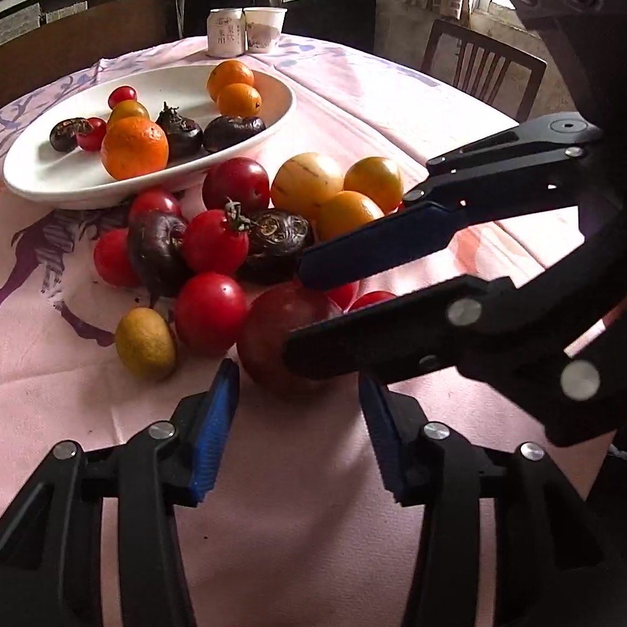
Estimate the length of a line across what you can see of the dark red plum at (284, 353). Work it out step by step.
Real size ≈ 4.2 cm
Edges: (278, 395), (295, 280)
Size in pixels = √((295 − 278)² + (395 − 280)²) = 116 px
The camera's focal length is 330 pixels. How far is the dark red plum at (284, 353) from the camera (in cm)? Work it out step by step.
Depth = focal length × real size / size in pixels = 330 × 4.2 / 116 = 11.9 cm
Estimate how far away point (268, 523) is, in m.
0.09
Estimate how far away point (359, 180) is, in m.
0.18
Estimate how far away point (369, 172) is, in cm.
17.7
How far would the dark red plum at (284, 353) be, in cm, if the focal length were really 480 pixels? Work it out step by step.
Depth = focal length × real size / size in pixels = 480 × 4.2 / 116 = 17.4 cm
